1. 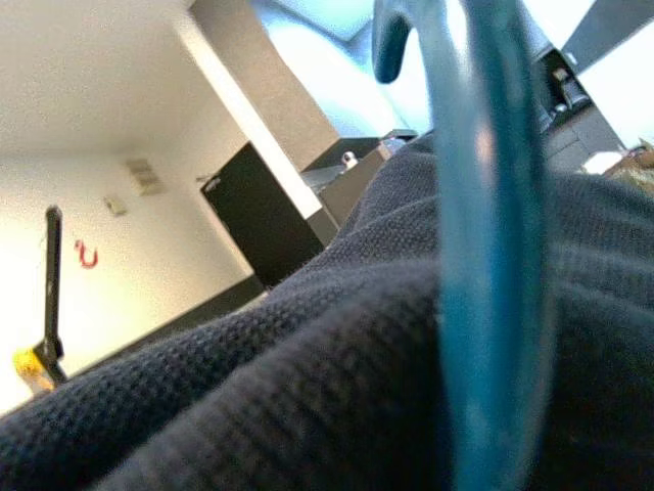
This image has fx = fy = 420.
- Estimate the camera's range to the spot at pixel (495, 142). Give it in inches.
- Around 2.4 in.
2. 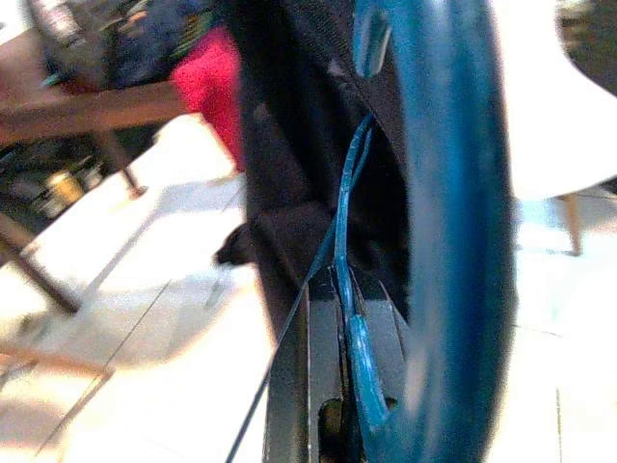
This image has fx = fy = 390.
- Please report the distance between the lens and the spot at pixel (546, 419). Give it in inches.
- The spot at pixel (546, 419) sits about 29.1 in away.
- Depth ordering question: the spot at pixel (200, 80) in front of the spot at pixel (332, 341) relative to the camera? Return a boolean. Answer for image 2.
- false
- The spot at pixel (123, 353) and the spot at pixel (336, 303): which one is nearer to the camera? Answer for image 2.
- The spot at pixel (336, 303) is closer.
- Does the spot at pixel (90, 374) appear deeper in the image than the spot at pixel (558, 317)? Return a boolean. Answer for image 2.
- true
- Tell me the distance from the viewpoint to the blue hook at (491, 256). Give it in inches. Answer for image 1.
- It's roughly 2.5 in from the lens.
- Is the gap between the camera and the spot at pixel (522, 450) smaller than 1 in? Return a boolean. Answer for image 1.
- false
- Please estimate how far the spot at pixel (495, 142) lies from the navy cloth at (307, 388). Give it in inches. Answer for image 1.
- Approximately 1.8 in.
